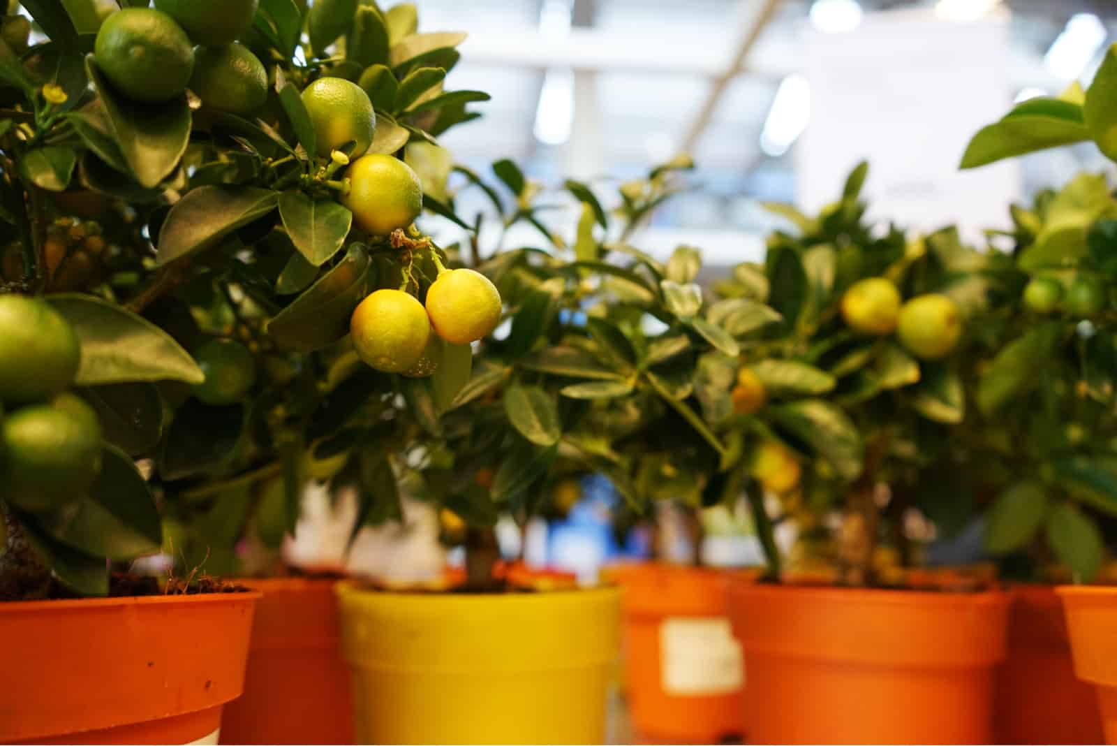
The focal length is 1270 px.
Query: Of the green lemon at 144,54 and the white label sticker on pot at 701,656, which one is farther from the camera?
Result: The white label sticker on pot.
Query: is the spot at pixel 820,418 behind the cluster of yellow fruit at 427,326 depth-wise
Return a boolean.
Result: True
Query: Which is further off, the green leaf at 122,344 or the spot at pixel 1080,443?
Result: The spot at pixel 1080,443.
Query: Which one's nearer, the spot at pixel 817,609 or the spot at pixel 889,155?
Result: The spot at pixel 817,609.
